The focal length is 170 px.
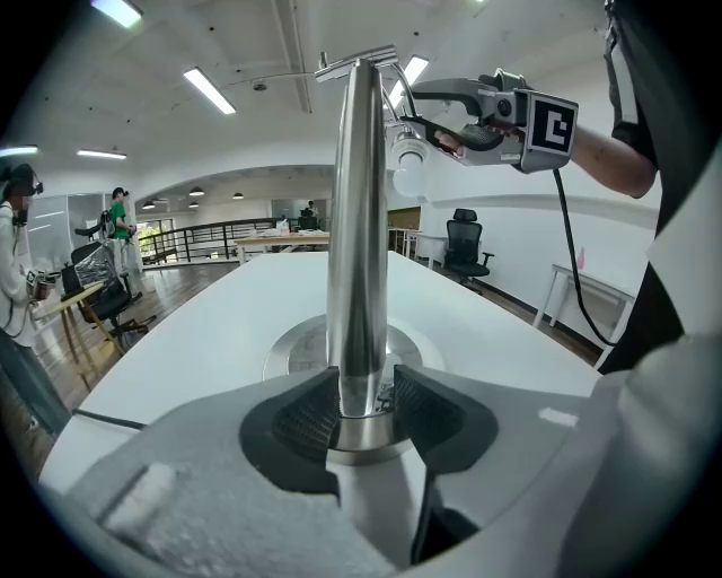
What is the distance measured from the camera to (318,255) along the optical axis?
68.1 cm

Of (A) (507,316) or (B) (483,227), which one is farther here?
(B) (483,227)

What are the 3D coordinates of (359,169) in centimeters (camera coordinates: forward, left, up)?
(8.1, 0.2, 6.1)

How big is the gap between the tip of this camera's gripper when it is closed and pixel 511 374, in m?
0.17

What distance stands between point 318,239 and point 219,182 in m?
5.23

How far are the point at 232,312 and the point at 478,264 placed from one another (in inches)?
102.17

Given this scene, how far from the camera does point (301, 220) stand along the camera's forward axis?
379.4 cm

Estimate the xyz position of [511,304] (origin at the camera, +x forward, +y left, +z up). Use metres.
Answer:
(1.969, -2.114, -0.294)

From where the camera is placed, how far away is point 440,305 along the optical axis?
0.30 metres

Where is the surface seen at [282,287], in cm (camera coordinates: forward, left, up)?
(36.2, 18.3, -0.8)

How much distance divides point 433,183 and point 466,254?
233.9 centimetres

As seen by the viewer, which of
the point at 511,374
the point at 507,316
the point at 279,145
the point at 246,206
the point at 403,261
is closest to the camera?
the point at 511,374

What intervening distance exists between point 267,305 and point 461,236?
8.294 ft

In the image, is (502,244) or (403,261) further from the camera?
(502,244)

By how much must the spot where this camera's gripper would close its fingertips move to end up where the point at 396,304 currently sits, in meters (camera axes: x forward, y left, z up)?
(0.191, -0.051, 0.016)

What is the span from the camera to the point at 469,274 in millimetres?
1844

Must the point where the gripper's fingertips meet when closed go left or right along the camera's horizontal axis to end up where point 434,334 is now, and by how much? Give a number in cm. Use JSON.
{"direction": "right", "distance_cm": 9.0}

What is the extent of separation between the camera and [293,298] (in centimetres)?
31.4

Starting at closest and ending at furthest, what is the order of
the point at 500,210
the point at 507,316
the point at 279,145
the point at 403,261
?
the point at 507,316 < the point at 403,261 < the point at 500,210 < the point at 279,145

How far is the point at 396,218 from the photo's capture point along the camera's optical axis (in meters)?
5.74

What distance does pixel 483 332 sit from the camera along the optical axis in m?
0.22

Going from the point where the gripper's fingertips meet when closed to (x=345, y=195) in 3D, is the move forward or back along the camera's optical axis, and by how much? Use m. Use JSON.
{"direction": "back", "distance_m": 0.024}

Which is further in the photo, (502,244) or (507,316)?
(502,244)

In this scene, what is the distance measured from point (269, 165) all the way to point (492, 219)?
176.11 inches

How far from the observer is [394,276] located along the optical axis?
17.61 inches

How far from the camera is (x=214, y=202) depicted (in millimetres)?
4026

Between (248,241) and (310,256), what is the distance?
1.26 metres
